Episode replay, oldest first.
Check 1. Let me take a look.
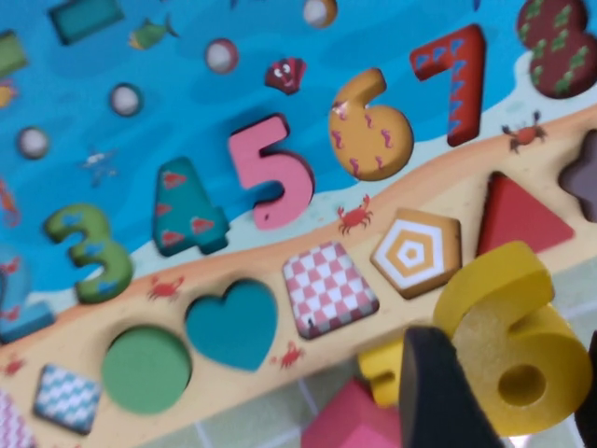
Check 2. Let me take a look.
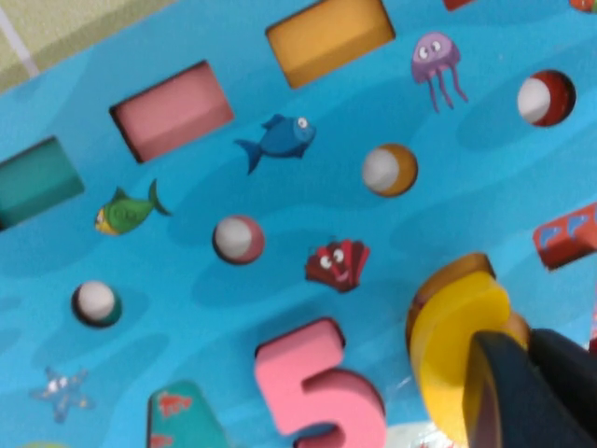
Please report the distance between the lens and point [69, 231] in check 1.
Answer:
0.214 m or so.
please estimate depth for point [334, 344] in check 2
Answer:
Roughly 0.128 m.
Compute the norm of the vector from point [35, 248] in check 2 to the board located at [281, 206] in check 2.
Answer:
Just about 0.058 m.
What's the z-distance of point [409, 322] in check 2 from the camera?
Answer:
Roughly 0.133 m from the viewpoint.
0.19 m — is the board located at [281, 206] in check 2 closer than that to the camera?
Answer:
yes
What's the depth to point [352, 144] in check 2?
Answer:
The depth is 0.123 m.
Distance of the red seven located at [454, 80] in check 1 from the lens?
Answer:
The depth is 0.203 m.
